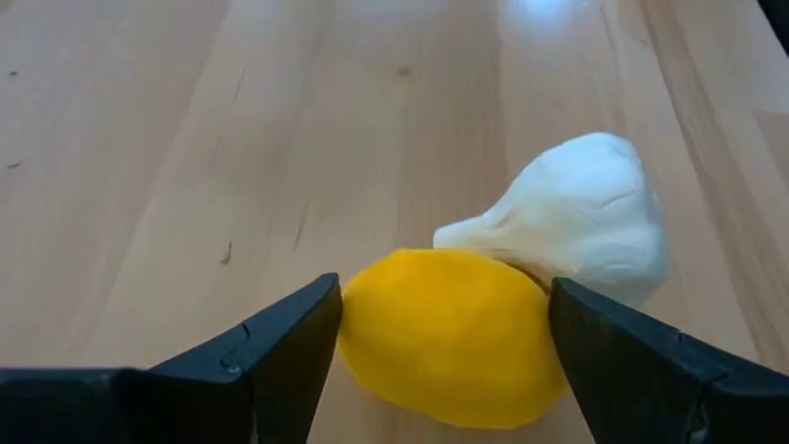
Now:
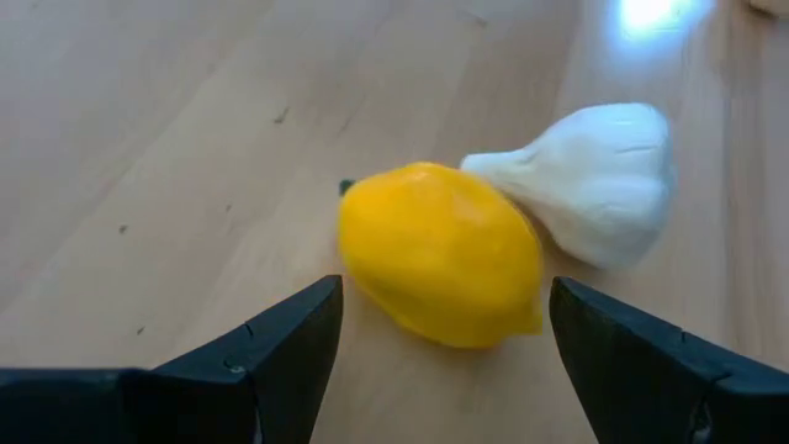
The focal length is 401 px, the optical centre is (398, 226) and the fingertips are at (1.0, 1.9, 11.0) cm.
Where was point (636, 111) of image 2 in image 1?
[599, 146]
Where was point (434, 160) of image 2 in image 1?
[403, 243]
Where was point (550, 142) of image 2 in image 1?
[521, 200]
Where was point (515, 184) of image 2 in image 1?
[499, 249]
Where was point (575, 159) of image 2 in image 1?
[556, 218]
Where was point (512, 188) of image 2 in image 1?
[496, 253]
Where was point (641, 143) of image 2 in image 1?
[619, 191]
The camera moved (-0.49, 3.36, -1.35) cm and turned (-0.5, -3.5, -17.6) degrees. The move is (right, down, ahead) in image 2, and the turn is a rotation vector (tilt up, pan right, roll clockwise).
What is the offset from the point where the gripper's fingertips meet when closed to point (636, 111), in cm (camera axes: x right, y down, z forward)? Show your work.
Same point in image 1: (599, 146)
Lens distortion: small
Without the rotation = (599, 146) rotated by (0.5, 3.5, 17.6) degrees = (647, 210)
Disparity in y = 210 - 111 = 99 px
Pixels from centre = 210 - 226 = -16 px
Depth = (focal length × move down - pixels from centre × move ahead) / disparity = (401 × 3.36 - (-16) × (-1.35)) / 99 = (1347.36 - 21.6) / 99 = 1325.76 / 99 = 13.4 cm
Right of the camera ≈ 8.1 cm
Down from the camera ≈ -3.9 cm
Offset = (right, down, depth) - fingertips = (8.1, -3.9, 13.4) - (1.0, 1.9, 11.0) = (7.1, -5.8, 2.4) cm
If I closed now, would that point be between the fingertips? no
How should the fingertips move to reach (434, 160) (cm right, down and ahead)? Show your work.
Same point in image 1: (403, 243)
Lens distortion: small
Without the rotation = (403, 243) rotated by (0.5, 3.5, 17.6) degrees = (422, 244)
Disparity in y = 244 - 160 = 84 px
Pixels from centre = 244 - 226 = 18 px
Depth = (focal length × move down - pixels from centre × move ahead) / disparity = (401 × 3.36 - 18 × (-1.35)) / 84 = (1347.36 - (-24.3)) / 84 = 1371.66 / 84 = 16.3 cm
Right of the camera = (x - centre x) × depth / focal length = (434 - 398) × 16.3 / 401 = 1.5 cm
Down from the camera = (y - centre y) × depth / focal length = (160 - 226) × 16.3 / 401 = -2.7 cm
Offset = (right, down, depth) - fingertips = (1.5, -2.7, 16.3) - (1.0, 1.9, 11.0) = (0.5, -4.6, 5.3) cm
If I closed now, would that point be between the fingertips? no
